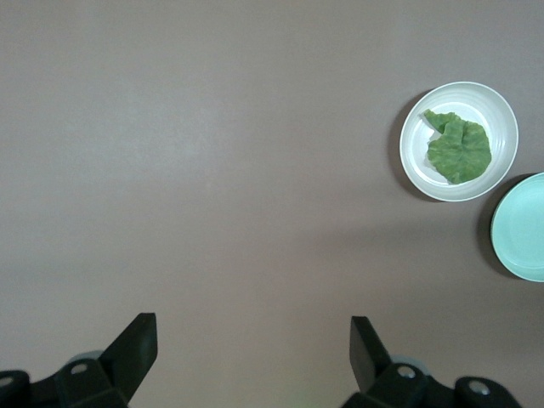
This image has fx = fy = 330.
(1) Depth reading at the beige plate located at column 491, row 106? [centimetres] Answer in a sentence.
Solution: The beige plate located at column 491, row 106 has a depth from the camera of 55.0 cm.
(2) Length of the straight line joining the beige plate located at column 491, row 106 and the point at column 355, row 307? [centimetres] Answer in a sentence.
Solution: distance from the beige plate located at column 491, row 106 to the point at column 355, row 307 is roughly 42.1 cm
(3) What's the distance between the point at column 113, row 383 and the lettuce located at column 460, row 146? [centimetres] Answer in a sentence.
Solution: The straight-line distance between the point at column 113, row 383 and the lettuce located at column 460, row 146 is 59.9 cm.
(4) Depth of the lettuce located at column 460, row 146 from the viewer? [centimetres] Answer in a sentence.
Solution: In camera coordinates, the lettuce located at column 460, row 146 has a depth of 55.5 cm.
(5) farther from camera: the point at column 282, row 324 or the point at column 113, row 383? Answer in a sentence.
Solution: Out of the point at column 282, row 324 and the point at column 113, row 383, the one further from the camera is the point at column 282, row 324.
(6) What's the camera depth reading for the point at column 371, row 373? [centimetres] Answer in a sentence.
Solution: From the lens, the point at column 371, row 373 is about 11.6 cm away.
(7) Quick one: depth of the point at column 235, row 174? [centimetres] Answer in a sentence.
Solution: Measured from the camera, the point at column 235, row 174 is 58.2 cm away.
